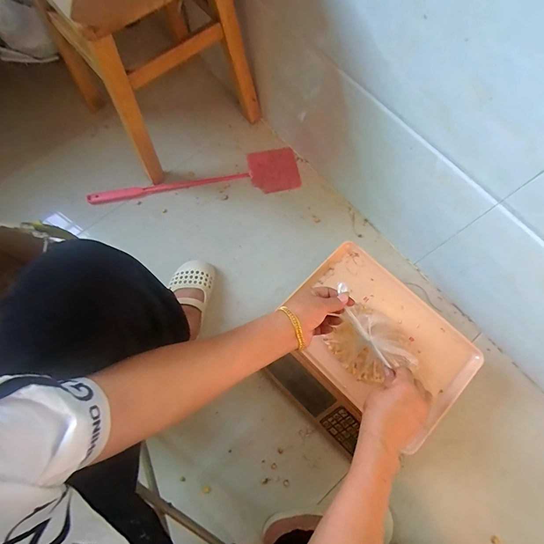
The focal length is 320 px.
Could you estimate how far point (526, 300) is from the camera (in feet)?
1.85

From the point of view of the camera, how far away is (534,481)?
2.076 ft

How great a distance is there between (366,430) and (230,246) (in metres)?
0.50

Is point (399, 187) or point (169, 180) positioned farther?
point (169, 180)

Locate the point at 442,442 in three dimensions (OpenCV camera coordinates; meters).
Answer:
(0.349, 0.349, 0.654)

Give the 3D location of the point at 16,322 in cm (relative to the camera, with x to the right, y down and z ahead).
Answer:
(-22.9, 4.5, 28.6)

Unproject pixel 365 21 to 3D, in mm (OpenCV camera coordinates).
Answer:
(135, -362, 462)

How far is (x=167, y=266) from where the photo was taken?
760 millimetres

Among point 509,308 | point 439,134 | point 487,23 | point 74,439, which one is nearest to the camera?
point 74,439

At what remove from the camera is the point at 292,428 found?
0.66 meters

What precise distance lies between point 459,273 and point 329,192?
355 millimetres

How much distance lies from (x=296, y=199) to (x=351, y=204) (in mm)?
140

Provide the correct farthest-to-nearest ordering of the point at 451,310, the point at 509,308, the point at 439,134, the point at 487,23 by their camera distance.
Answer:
1. the point at 451,310
2. the point at 509,308
3. the point at 439,134
4. the point at 487,23

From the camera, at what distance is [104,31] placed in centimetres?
47.8

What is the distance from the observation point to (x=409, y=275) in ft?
2.50

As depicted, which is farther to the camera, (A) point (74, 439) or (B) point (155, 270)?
(B) point (155, 270)

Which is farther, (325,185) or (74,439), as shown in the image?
(325,185)

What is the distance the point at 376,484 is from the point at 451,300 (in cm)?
50.6

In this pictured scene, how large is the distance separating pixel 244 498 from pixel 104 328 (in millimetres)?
492

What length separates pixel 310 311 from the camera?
0.43m

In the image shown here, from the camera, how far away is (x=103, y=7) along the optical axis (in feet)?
1.44

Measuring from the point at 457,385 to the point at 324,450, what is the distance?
11.25 inches

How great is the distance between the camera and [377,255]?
77.8 cm
